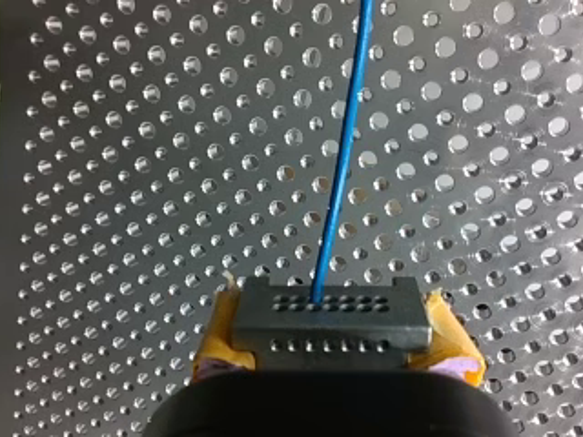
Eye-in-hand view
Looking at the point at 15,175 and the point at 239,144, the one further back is the point at 15,175.
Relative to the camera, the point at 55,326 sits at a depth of 36.6 cm.
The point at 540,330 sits 27.8 cm from the camera.
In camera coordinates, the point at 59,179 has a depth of 33.1 cm.
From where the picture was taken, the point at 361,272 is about 29.6 cm away.
